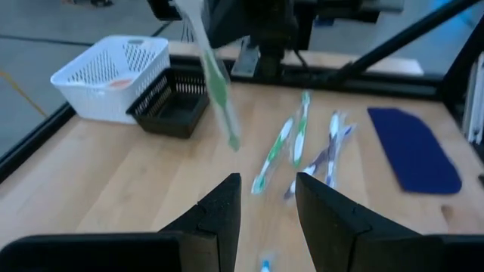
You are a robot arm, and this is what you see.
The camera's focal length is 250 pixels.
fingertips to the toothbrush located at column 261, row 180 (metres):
0.254
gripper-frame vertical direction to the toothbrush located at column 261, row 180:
down
